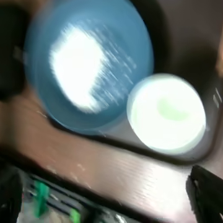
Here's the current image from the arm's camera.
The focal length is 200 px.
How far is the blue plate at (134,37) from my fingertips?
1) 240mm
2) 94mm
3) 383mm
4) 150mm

1

